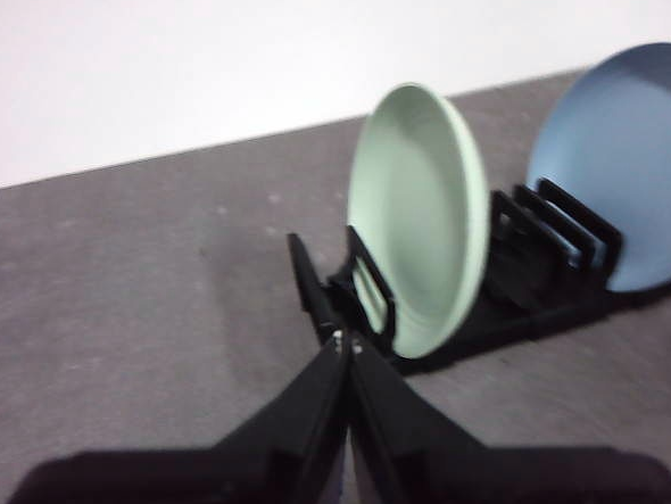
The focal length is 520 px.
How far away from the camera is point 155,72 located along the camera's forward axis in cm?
71.4

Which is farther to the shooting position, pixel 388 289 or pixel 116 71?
pixel 116 71

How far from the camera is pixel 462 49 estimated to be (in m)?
0.810

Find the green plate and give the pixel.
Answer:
(419, 233)

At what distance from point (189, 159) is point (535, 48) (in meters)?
0.581

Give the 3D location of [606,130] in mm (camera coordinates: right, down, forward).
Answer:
(245, -110, 463)

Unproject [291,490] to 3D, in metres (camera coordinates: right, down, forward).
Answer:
(-0.006, 0.031, 0.067)

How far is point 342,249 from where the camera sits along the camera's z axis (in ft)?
1.764

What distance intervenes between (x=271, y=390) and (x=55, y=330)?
22.5cm

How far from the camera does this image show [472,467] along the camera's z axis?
5.5cm

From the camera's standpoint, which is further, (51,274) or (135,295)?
(51,274)

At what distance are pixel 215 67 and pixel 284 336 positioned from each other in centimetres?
45.6

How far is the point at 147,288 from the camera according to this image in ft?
1.699

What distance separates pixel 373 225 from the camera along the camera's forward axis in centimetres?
46.1

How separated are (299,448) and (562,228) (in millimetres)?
380

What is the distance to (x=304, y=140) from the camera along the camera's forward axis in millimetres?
760

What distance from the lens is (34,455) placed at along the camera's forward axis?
376mm

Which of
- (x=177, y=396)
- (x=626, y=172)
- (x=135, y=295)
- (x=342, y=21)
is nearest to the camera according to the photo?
(x=177, y=396)
